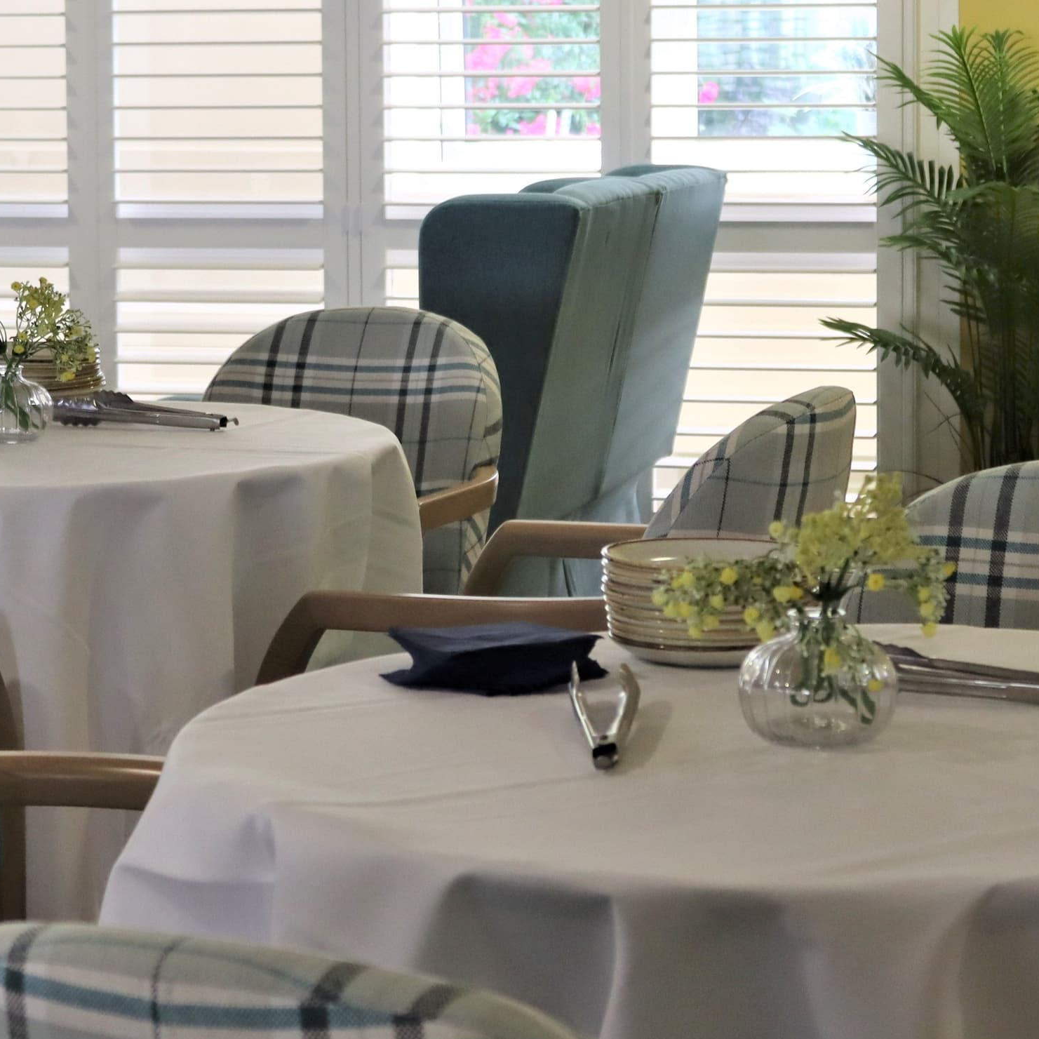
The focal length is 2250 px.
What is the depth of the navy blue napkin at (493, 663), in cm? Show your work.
Edge pixels: (382, 676), (603, 675)
Physical size ≈ 18.4 cm
Size in pixels = √((603 − 382)² + (676 − 675)²) = 221 px
Distance = focal length × physical size / size in pixels = 2250 × 18.4 / 221 = 187.3 cm
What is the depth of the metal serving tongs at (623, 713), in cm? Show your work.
Edge pixels: (619, 666), (619, 758)
Physical size ≈ 6.9 cm
Size in pixels = 758 − 666 = 92 px
Distance = focal length × physical size / size in pixels = 2250 × 6.9 / 92 = 168.8 cm
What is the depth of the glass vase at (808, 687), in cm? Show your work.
Edge pixels: (738, 678), (895, 678)
Physical size ≈ 11.6 cm
Size in pixels = 895 − 738 = 157 px
Distance = focal length × physical size / size in pixels = 2250 × 11.6 / 157 = 166.2 cm
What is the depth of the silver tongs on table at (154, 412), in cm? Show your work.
Edge pixels: (52, 408), (234, 416)
Physical size ≈ 27.4 cm
Size in pixels = √((234 − 52)² + (416 − 408)²) = 182 px
Distance = focal length × physical size / size in pixels = 2250 × 27.4 / 182 = 338.7 cm
